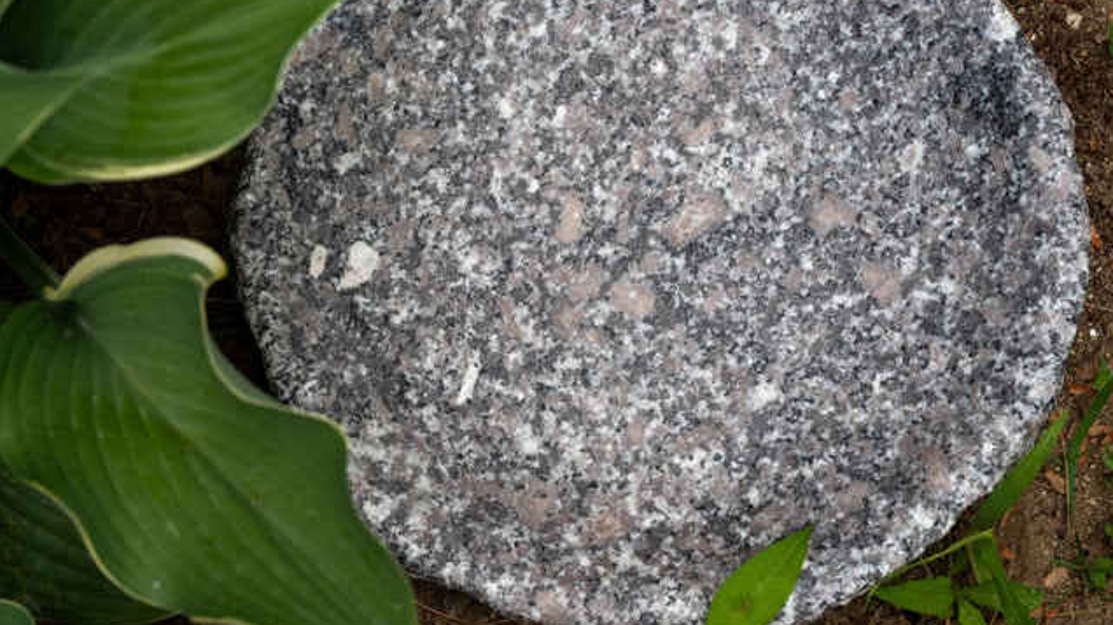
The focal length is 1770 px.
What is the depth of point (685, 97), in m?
0.820
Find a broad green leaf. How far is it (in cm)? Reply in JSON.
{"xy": [189, 463], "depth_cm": 66.3}
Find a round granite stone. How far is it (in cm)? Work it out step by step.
Position in the image: (662, 228)
Endpoints: (235, 242), (1082, 207)
Apparent size = sqrt((1082 - 235)^2 + (242 - 207)^2) = 848 px
Real size ≈ 39.2 cm
Depth = focal length * real size / apparent size = 1770 * 39.2 / 848 = 81.8 cm
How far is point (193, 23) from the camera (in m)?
0.644
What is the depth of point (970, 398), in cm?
81.8
